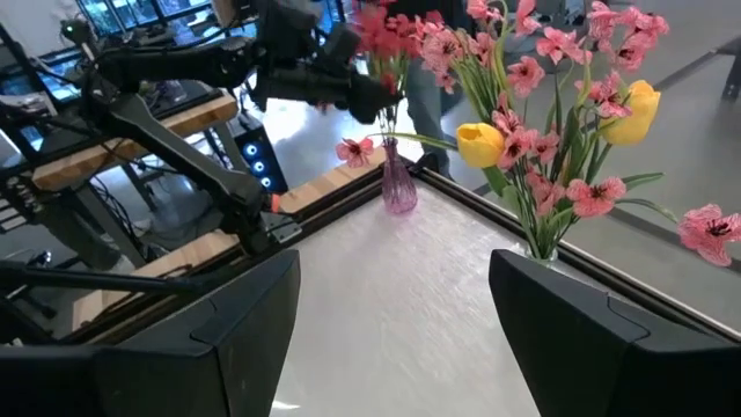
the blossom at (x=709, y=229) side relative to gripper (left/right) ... right
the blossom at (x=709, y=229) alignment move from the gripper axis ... right by 18.9 centimeters / down by 3.5 centimeters
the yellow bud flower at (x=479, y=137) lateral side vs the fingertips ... right
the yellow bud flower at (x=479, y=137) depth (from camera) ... 27.9 centimeters
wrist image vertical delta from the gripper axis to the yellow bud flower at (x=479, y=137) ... up by 0.5 centimeters
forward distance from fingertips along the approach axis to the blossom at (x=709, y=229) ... 10.4 centimeters
